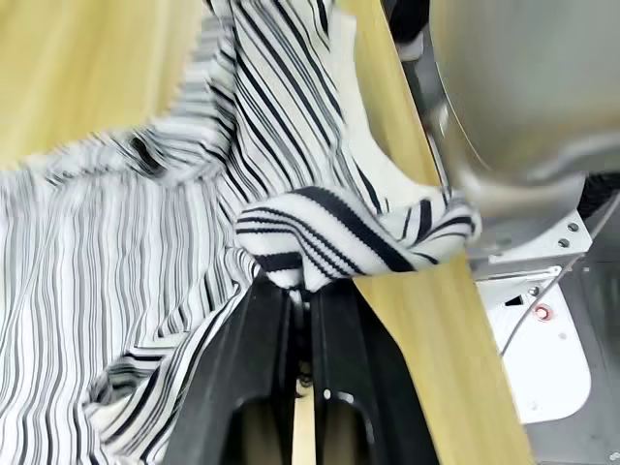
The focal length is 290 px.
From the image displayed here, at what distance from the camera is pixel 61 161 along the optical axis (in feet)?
0.844

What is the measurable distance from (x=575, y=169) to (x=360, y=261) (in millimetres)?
139

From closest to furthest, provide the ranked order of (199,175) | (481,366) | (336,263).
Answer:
(336,263) < (481,366) < (199,175)

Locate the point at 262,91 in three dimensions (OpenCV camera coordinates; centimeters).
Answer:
(-3.9, -12.2, 22.8)

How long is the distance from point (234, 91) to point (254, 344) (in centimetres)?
23.0

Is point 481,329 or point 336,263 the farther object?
point 481,329

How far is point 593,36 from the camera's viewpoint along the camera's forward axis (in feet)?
0.302

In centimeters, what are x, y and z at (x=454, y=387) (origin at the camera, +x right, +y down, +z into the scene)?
(8.1, 7.8, 16.6)

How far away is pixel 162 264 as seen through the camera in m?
0.214

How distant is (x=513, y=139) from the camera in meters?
0.136

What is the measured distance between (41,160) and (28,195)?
0.034m

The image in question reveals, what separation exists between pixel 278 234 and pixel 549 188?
20.9 centimetres

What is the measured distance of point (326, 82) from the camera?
0.228 m

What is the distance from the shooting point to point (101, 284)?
21.4 centimetres

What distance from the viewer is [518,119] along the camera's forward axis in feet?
0.422

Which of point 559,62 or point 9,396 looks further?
point 9,396

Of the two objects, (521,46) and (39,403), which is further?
(39,403)

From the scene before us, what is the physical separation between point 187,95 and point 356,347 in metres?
0.252

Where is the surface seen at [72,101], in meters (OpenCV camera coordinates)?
(-0.252, -0.155, 0.307)

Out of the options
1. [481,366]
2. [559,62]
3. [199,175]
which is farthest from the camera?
[199,175]

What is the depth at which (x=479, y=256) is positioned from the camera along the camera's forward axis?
262 mm

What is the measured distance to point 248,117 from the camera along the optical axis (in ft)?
0.749

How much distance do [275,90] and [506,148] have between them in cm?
16.6
